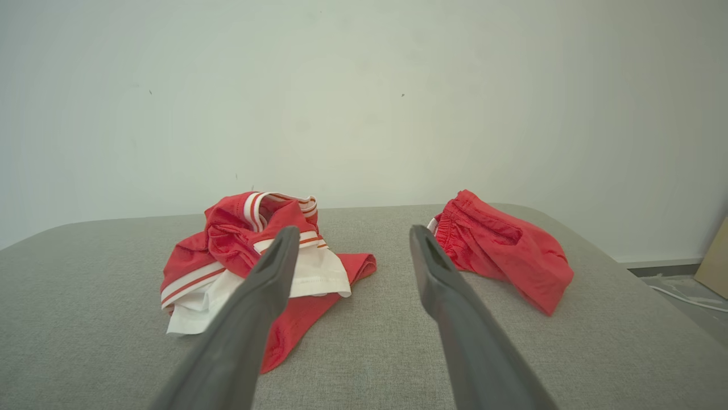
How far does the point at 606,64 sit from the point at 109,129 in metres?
1.09

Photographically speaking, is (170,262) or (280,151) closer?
(170,262)

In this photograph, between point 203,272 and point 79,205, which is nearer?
point 203,272

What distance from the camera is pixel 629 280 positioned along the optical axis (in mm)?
316

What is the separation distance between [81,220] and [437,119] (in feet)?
3.05

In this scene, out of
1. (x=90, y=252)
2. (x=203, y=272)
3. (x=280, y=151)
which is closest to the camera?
(x=203, y=272)

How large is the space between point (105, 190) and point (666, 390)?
1.02 metres

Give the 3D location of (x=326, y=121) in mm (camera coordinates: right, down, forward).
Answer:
(-81, -228, 611)

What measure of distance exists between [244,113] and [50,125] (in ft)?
1.55

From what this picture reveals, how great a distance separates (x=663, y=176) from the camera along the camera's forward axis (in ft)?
2.07

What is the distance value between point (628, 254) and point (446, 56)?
2.235ft

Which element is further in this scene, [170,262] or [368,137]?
[368,137]

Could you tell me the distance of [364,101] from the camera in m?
0.59

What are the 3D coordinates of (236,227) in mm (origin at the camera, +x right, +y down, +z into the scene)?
(-119, 2, 263)

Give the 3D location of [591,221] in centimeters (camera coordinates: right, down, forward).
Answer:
(56.1, -1.0, 67.4)

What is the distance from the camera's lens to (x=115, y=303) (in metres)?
0.31

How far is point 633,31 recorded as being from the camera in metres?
0.53

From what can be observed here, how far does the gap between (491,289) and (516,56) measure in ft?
1.70

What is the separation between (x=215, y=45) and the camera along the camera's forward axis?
1.836ft

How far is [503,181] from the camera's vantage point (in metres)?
0.65

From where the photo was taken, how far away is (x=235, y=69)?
1.888ft

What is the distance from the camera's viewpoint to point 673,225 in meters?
0.67

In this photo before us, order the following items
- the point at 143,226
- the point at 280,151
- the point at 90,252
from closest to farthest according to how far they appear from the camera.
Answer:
the point at 90,252 < the point at 143,226 < the point at 280,151
